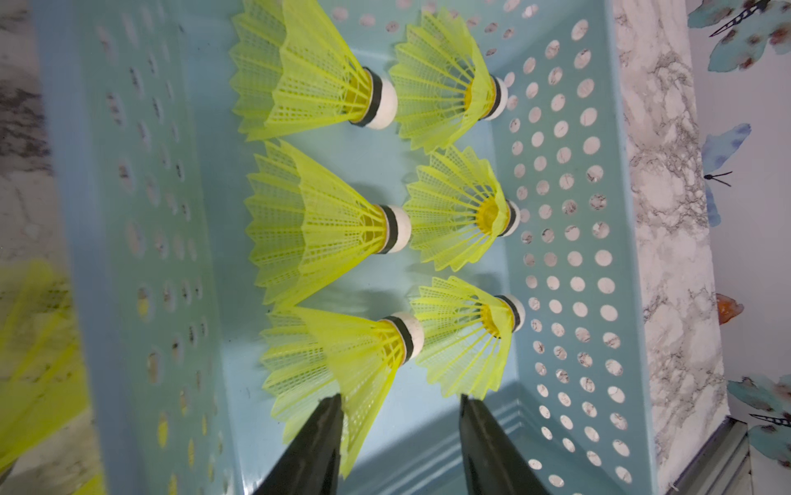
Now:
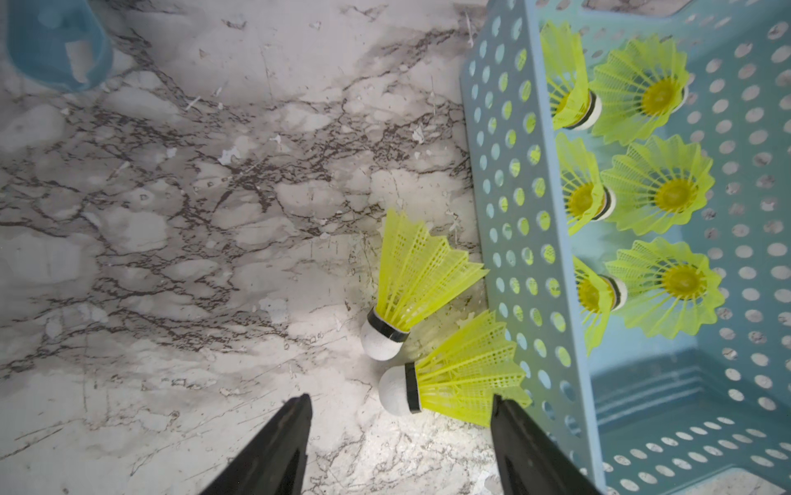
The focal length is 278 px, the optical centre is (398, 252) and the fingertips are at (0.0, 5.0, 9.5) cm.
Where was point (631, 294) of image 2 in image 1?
[439, 337]
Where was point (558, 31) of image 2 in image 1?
out of view
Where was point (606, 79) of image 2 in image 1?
[416, 66]
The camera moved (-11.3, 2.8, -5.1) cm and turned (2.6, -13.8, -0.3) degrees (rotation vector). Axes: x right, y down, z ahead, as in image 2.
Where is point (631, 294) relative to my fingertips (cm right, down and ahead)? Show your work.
In image 1: (439, 337)
Lens distortion: small
With the camera's turn undone = (439, 337) rotated by (-2.6, 13.8, 0.3) degrees = (512, 358)
Parallax in x = 512 − 631 = -119 px
Pixels from centre = 512 − 398 = 114 px
Depth = (focal length × move right − pixels from centre × move ahead) ÷ parallax = (278 × (-11.3) − 114 × (-5.1)) ÷ (-119) = (-3141.4 − (-581.4)) ÷ (-119) = -2560 ÷ (-119) = 21.5 cm
Right of the camera = (x − centre x) × depth ÷ focal length = (631 − 398) × 21.5 ÷ 278 = 18.0 cm
Down from the camera = (y − centre y) × depth ÷ focal length = (294 − 252) × 21.5 ÷ 278 = 3.2 cm
From the fingertips = (right, down, depth) − fingertips = (18.0, 3.2, 21.5) − (0.0, 5.0, 9.5) = (18.0, -1.8, 12.0) cm
Would closing now pinch that exact spot? no
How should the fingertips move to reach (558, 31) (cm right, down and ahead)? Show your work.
In image 1: out of view, so can't triangulate
Depth by eye ≈ 16.5 cm
Right of the camera ≈ 9.5 cm
Down from the camera ≈ -12.3 cm
From the fingertips = (right, down, depth) − fingertips = (9.5, -12.3, 16.5) − (0.0, 5.0, 9.5) = (9.5, -17.3, 7.0) cm
Would closing now pinch that exact spot? no
